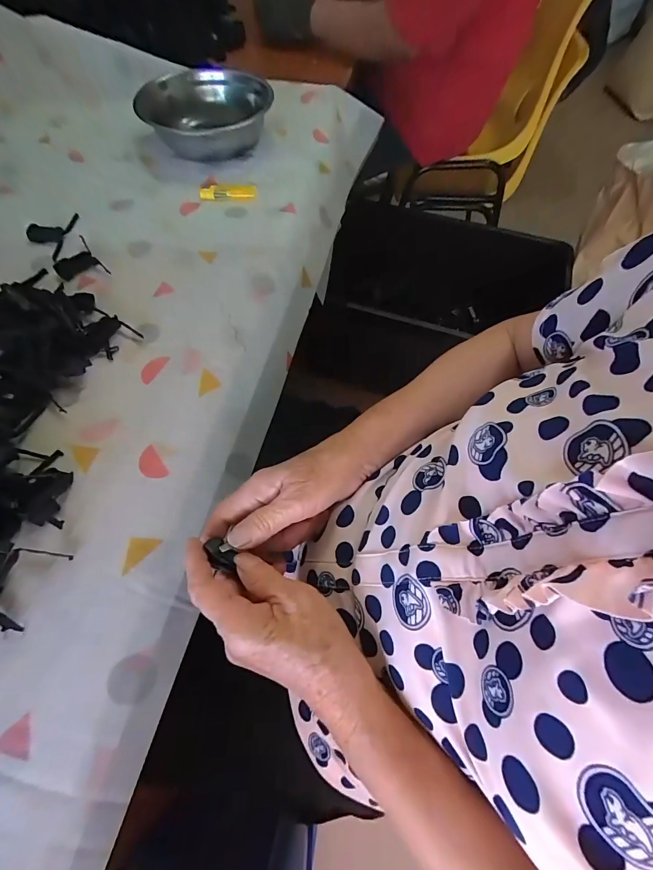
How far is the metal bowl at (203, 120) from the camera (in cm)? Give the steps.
Edges: (133, 99), (274, 99)
True size ~ 23.1 cm
Size in the image = 274 - 133 = 141 px
Focal length ~ 360 px
Depth = focal length * true size / size in the image = 360 * 23.1 / 141 = 59.0 cm
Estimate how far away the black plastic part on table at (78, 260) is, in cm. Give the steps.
Edges: (79, 235), (109, 274)
True size ~ 6.1 cm
Size in the image = sqrt((109 - 79)**2 + (274 - 235)**2) = 49 px
Depth = focal length * true size / size in the image = 360 * 6.1 / 49 = 44.8 cm
